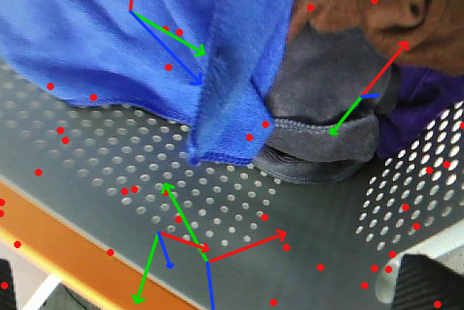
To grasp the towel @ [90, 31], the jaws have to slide left.
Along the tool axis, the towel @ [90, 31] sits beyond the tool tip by 0.19 m.
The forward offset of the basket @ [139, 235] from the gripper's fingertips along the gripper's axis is 0.13 m.
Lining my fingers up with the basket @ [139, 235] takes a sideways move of 0.03 m left.
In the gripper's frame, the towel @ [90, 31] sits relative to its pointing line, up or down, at 0.04 m up.
